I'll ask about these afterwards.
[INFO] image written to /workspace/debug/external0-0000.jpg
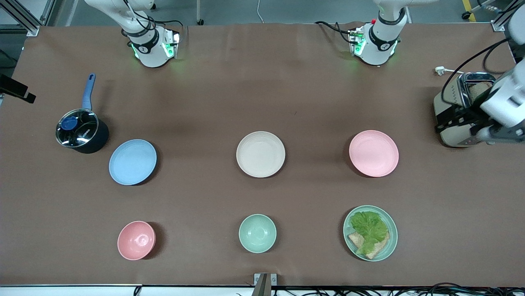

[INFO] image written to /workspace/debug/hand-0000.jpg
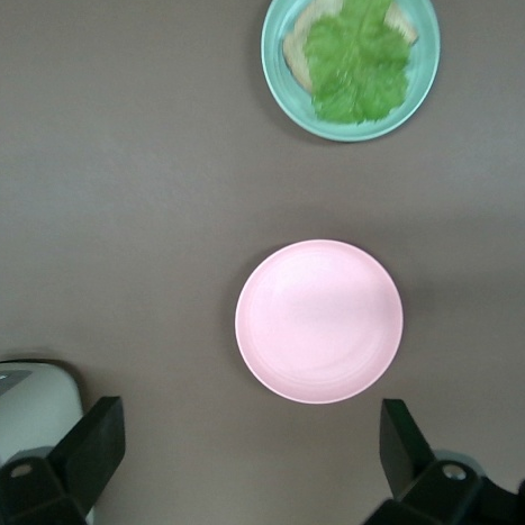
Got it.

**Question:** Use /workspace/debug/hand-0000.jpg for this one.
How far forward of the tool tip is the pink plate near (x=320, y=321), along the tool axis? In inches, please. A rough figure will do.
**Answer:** Approximately 15 inches.

